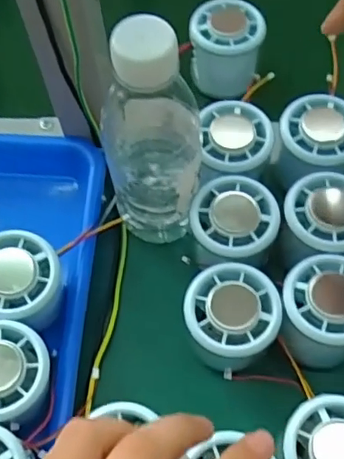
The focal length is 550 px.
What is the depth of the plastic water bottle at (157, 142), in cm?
33.6
